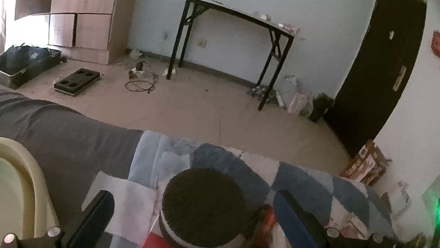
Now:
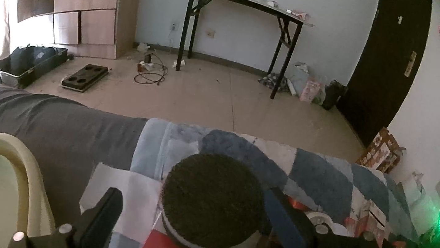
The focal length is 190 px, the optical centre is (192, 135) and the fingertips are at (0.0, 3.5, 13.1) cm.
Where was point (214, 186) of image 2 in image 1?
[204, 195]
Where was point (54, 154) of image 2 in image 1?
[55, 161]
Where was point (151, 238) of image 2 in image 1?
[148, 240]
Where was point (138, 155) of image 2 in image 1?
[135, 165]
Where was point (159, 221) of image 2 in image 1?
[156, 225]
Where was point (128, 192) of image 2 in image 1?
[126, 199]
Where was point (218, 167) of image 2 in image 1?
[207, 179]
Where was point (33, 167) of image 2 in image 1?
[36, 172]
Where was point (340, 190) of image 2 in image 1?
[320, 201]
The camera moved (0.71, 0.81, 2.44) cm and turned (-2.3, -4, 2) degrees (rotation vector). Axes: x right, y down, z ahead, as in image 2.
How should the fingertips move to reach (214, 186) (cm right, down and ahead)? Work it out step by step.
Match in image 1: (204, 195)
Lens distortion: small
With the camera's turn undone = (204, 195) rotated by (2.3, 4, -2) degrees = (219, 186)
Parallax in x = 219 - 214 = 5 px, too small to triangulate
Estimated depth ~ 12.9 cm
Right of the camera = (x - centre x) * depth / focal length = (214 - 192) * 12.9 / 190 = 1.5 cm
Down from the camera = (y - centre y) * depth / focal length = (186 - 135) * 12.9 / 190 = 3.5 cm
From the fingertips = (right, down, depth) - fingertips = (1.5, 3.5, 12.9) - (0.0, 3.5, 13.1) = (1.5, 0.0, -0.2) cm
Between the fingers? yes
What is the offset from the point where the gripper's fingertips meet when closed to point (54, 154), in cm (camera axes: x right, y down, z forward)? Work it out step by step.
Match in image 1: (55, 161)
Lens distortion: large, but it mostly cancels out here
With the camera's turn undone = (55, 161) rotated by (2.3, 4, -2) degrees = (76, 157)
Parallax in x = 76 - 54 = 22 px
Pixels from centre = 76 - 192 = -116 px
Depth = (focal length * move right - pixels from centre * move ahead) / parallax = (190 * 0.71 - (-116) * 2.44) / 22 = (134.9 - (-283.04)) / 22 = 417.94 / 22 = 19.0 cm
Right of the camera ~ -17.2 cm
Down from the camera ~ 2.4 cm
From the fingertips = (right, down, depth) - fingertips = (-17.2, 2.4, 19.0) - (0.0, 3.5, 13.1) = (-17.2, -1.1, 5.9) cm
Between the fingers? no
